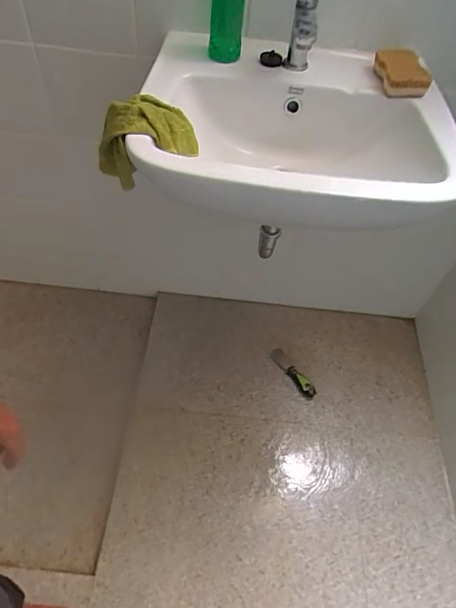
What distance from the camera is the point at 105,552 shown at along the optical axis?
0.99 metres

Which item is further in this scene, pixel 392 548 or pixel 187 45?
pixel 392 548

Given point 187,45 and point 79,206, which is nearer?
point 187,45

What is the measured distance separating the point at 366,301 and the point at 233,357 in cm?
46.6

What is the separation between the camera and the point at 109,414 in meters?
1.20

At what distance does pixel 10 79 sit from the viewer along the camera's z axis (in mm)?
937

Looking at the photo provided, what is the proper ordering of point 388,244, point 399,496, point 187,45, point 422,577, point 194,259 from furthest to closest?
point 194,259 → point 388,244 → point 399,496 → point 422,577 → point 187,45

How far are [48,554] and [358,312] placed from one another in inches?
42.43

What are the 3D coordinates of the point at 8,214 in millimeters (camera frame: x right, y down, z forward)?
(-650, -267, 1303)

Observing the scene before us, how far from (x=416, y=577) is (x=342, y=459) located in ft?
0.96

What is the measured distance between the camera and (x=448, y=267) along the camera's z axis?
1274mm

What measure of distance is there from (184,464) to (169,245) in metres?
0.68

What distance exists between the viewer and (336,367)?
1.31 metres

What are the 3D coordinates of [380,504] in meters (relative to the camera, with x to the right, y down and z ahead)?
(0.381, 0.502, 1.099)

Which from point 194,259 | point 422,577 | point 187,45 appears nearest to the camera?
point 187,45

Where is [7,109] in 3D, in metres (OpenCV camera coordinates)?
(-0.504, -0.445, 1.003)

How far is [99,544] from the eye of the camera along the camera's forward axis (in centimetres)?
101.1

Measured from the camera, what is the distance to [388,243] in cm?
128.6

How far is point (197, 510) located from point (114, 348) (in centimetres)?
56.8

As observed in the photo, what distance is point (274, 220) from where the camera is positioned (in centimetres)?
66.6

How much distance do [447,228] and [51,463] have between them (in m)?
1.23

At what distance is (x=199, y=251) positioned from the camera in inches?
55.68
